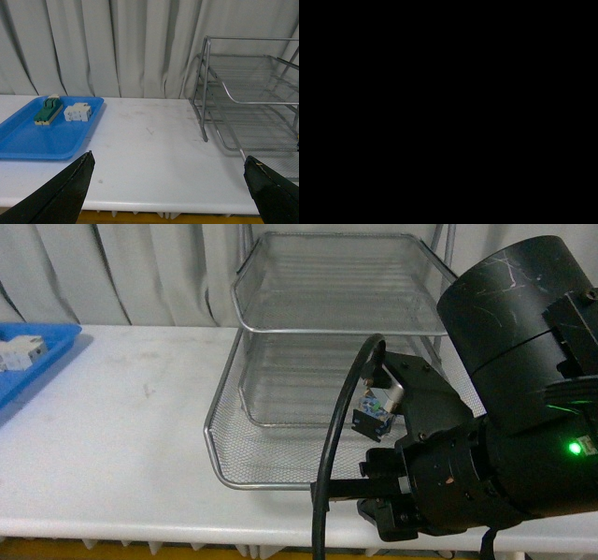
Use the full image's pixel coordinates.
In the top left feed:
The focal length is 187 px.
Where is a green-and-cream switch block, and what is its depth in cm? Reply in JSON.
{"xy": [48, 111], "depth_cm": 61.9}
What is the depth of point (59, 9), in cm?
58.8
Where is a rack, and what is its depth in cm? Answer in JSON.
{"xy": [204, 88], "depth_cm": 54.5}
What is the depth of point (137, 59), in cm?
68.5
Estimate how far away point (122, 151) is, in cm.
50.0
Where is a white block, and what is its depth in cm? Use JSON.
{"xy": [77, 112], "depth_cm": 60.9}
